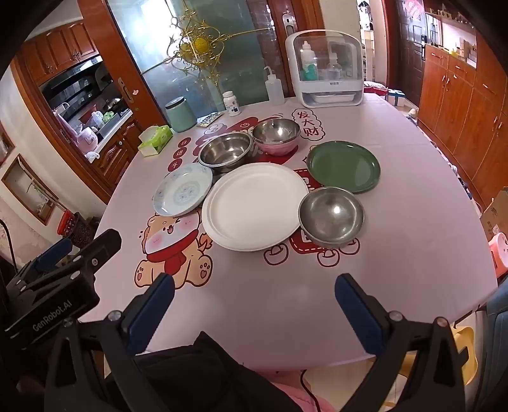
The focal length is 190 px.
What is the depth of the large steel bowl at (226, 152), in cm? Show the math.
True span ≈ 15.1 cm
Edges: (201, 164), (253, 139)
Span in the image = √((253 − 201)² + (164 − 139)²) = 58 px
Depth = focal length × true span / span in the image = 190 × 15.1 / 58 = 49.5 cm
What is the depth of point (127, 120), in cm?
144.6
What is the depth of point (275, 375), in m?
0.231
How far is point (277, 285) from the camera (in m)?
0.309
